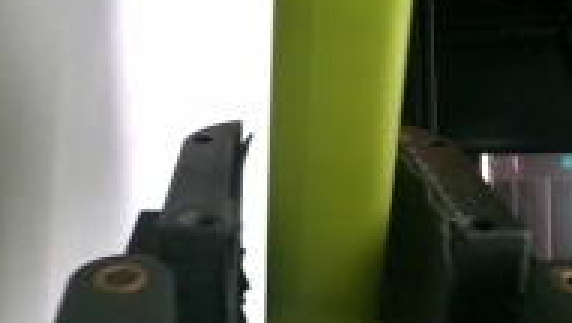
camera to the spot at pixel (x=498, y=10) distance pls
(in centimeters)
about 144cm
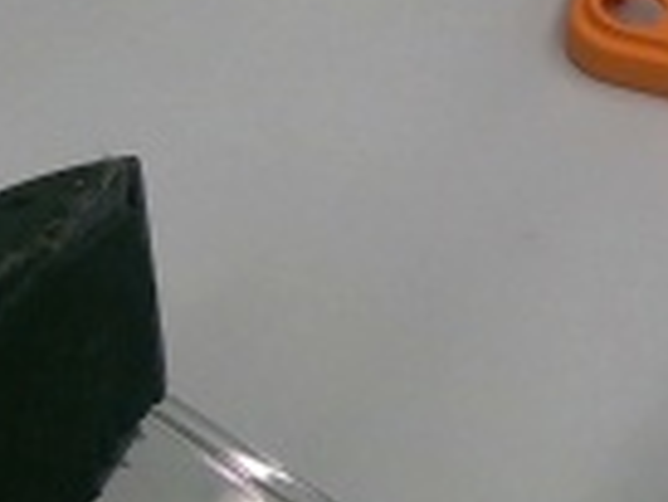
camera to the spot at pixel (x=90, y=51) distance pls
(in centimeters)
about 27cm
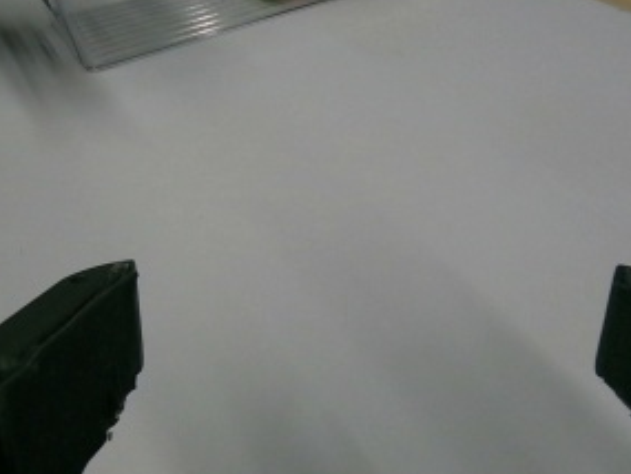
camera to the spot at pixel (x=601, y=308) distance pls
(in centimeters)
about 19cm
